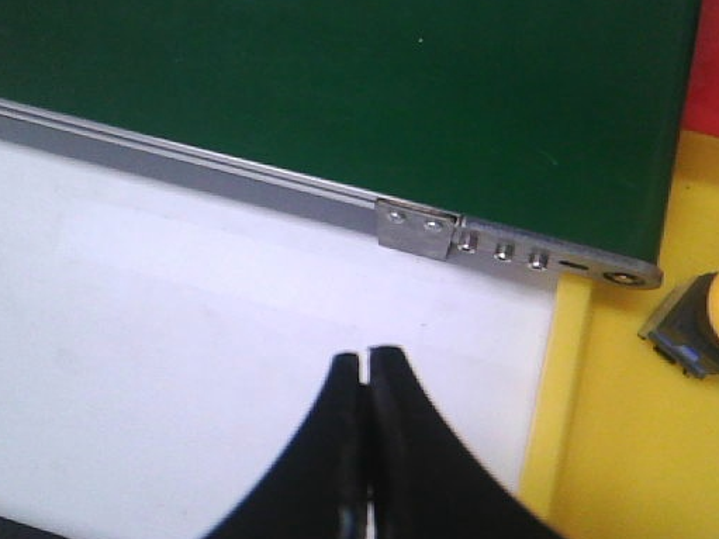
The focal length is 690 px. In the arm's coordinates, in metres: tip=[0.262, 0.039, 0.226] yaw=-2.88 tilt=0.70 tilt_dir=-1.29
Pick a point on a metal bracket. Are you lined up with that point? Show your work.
Metal bracket: pixel (412, 228)
Spot straight below the gripper: (387, 440)
Gap right in the image ≈ 0.013 m
Gap up in the image ≈ 0.084 m
Image right, in the arm's axes = (cos(yaw), sin(yaw)) = (cos(-2.88), sin(-2.88)) = (-0.966, -0.259)
Image up, in the arm's axes = (-sin(yaw), cos(yaw)) = (0.259, -0.966)
Move = gap right × image right + gap up × image up = 0.013 × (-0.966, -0.259) + 0.084 × (0.259, -0.966) = (0.009, -0.085) m
Goal = tip + move = (0.262, 0.039) + (0.009, -0.085) = (0.271, -0.046) m
Distance to move = √(0.009² + (-0.085)²) = 0.085 m
Lined up (within 0.02 m)? 0.085 ≥ 0.02, so no
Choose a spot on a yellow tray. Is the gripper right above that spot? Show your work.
Yellow tray: pixel (659, 467)
Spot straight below the gripper: (387, 440)
Gap right in the image ≈ 0.118 m
Gap up in the image ≈ -0.013 m
Image right, in the arm's axes = (cos(yaw), sin(yaw)) = (cos(-2.88), sin(-2.88)) = (-0.966, -0.259)
Image up, in the arm's axes = (-sin(yaw), cos(yaw)) = (0.259, -0.966)
Move = gap right × image right + gap up × image up = 0.118 × (-0.966, -0.259) + (-0.013) × (0.259, -0.966) = (-0.117, -0.018) m
Goal = tip + move = (0.262, 0.039) + (-0.117, -0.018) = (0.145, 0.021) m
Distance to move = √((-0.117)² + (-0.018)²) = 0.118 m
Lined up (within 0.02 m)? 0.118 ≥ 0.02, so no
